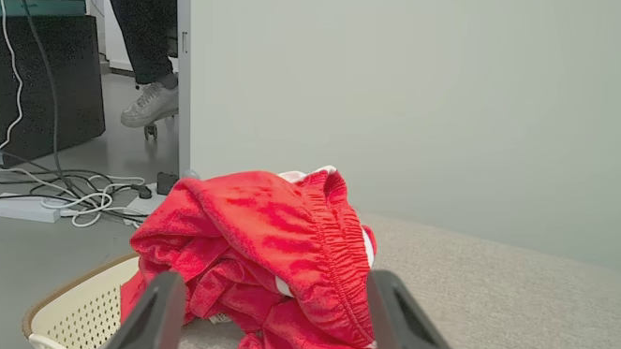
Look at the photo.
the spot at pixel <49, 315> depth from viewpoint:
62.2 cm
Euclidean the spot at pixel <44, 181>–the spot at pixel <262, 135>:
90.8 cm
distant one of the spot at pixel <604, 14>, the spot at pixel <44, 181>:
the spot at pixel <44, 181>
the spot at pixel <262, 135> z distance from camera:
88.8 cm
est. distance the spot at pixel <49, 315> to the spot at pixel <44, 31>:
117.9 cm
the spot at pixel <333, 191> z-depth:
37.7 cm
the spot at pixel <44, 31> range from camera:
148.7 cm
the spot at pixel <113, 240> depth value:
111.7 cm
